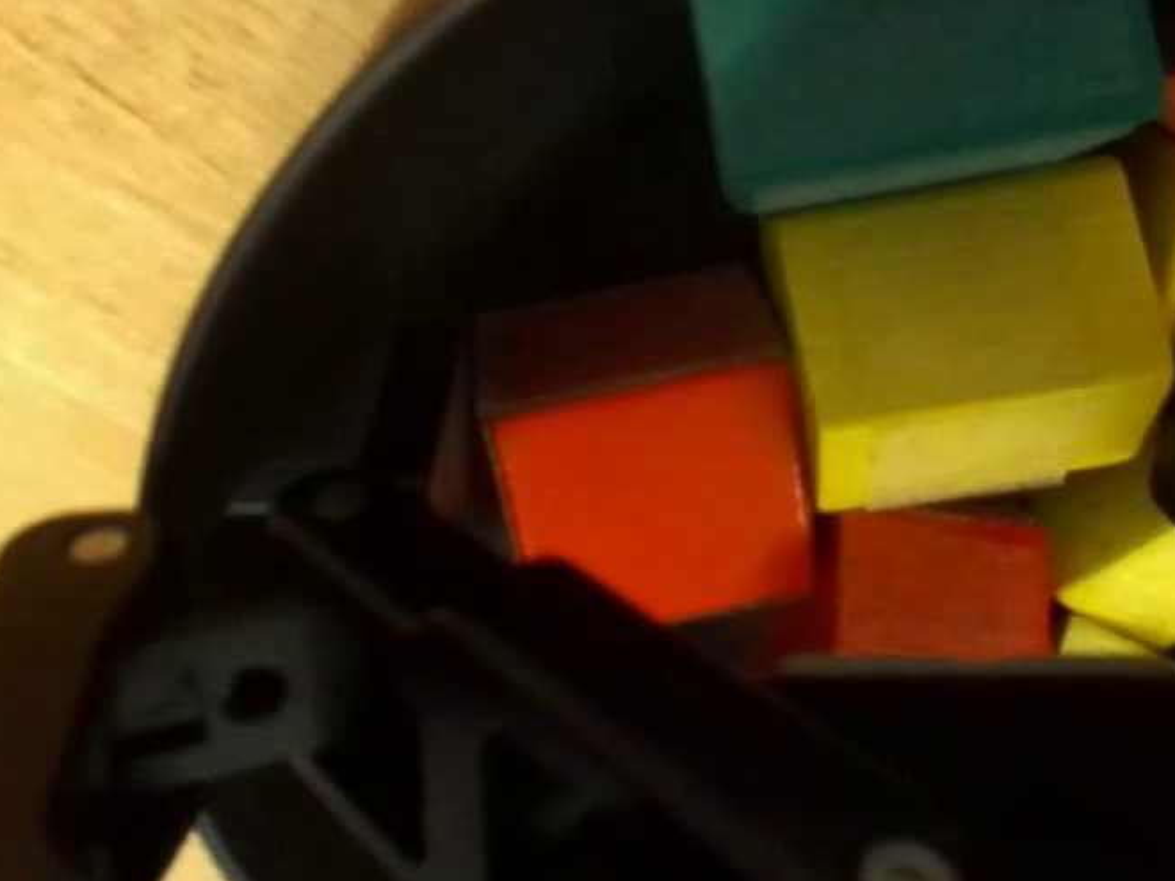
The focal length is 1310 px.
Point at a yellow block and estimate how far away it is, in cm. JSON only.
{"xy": [964, 289], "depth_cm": 14.5}
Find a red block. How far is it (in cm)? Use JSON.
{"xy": [939, 579], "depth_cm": 16.4}
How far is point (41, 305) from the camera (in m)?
0.185
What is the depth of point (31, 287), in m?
0.184
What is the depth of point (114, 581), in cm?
10.1
